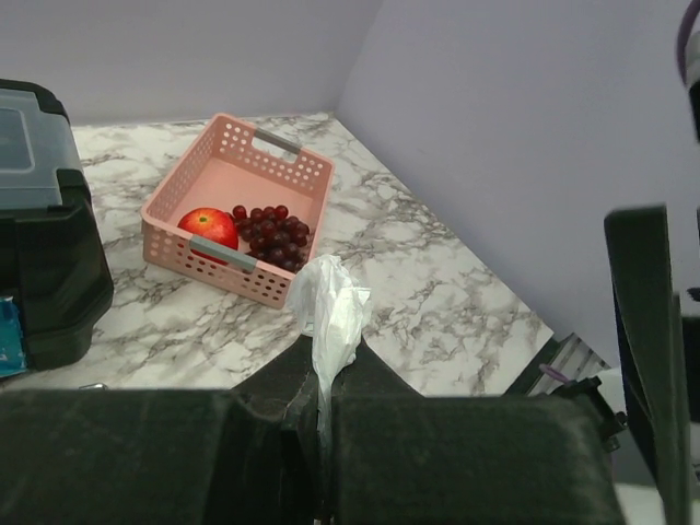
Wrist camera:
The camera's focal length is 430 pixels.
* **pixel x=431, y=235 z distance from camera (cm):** 87.2
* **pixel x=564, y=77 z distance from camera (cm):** 71.8
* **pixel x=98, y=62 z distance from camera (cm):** 61.5
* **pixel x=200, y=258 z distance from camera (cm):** 52.5
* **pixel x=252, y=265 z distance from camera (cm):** 50.9
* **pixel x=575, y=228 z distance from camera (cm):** 77.6
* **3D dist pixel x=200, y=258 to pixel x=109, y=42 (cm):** 35.7
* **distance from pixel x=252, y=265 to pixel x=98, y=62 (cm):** 40.0
